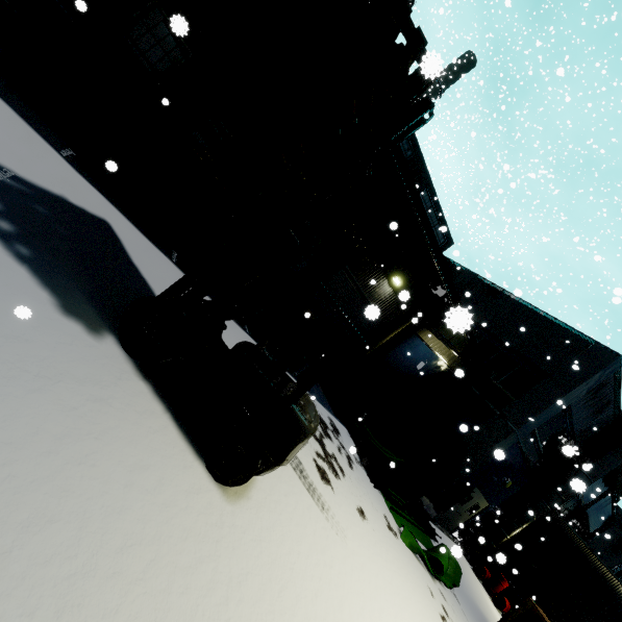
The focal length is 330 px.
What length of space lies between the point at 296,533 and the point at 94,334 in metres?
3.51

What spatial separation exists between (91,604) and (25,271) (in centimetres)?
285

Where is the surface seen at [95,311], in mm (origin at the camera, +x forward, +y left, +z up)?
(3796, 2408, -1)

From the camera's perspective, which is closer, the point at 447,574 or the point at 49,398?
the point at 49,398

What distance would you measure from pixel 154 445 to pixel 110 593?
1.25m

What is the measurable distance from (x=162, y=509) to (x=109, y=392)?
3.82 ft

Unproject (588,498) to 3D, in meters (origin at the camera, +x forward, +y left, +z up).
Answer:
(21.65, -18.40, -12.43)

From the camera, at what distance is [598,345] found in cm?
1346

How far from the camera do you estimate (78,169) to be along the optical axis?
19.9 feet

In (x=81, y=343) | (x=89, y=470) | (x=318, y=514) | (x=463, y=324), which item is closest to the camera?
(x=463, y=324)

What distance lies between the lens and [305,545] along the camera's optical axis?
4.41 meters

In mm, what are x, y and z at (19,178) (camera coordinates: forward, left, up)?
(4235, 3618, 1644)

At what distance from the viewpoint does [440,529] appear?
51.3 ft

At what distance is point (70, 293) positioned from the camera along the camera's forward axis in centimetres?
363

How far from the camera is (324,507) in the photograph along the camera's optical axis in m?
5.74

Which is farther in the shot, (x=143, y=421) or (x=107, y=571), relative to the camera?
(x=143, y=421)

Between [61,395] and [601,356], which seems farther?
[601,356]

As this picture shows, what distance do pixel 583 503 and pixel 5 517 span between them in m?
30.7

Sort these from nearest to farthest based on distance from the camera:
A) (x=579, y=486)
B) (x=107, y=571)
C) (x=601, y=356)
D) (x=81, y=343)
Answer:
(x=107, y=571)
(x=81, y=343)
(x=579, y=486)
(x=601, y=356)

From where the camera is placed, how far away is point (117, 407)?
10.3ft

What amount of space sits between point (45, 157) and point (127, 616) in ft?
19.8

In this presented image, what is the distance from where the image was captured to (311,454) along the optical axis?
22.6 ft

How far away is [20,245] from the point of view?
3.46 meters
